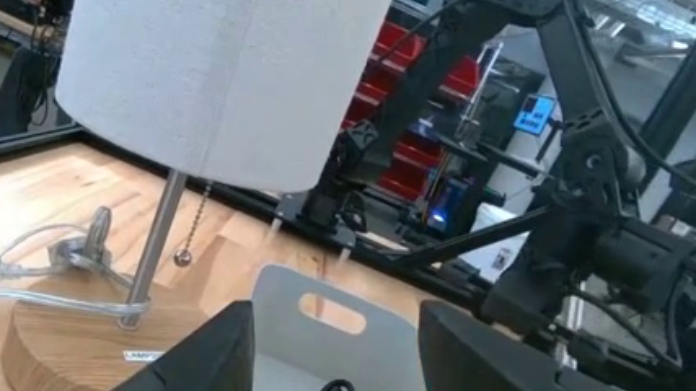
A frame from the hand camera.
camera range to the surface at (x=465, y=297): 85.4 cm.
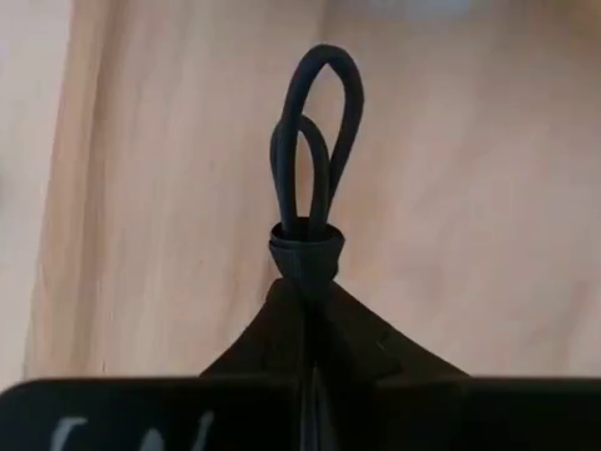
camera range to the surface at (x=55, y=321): 15.5 cm.
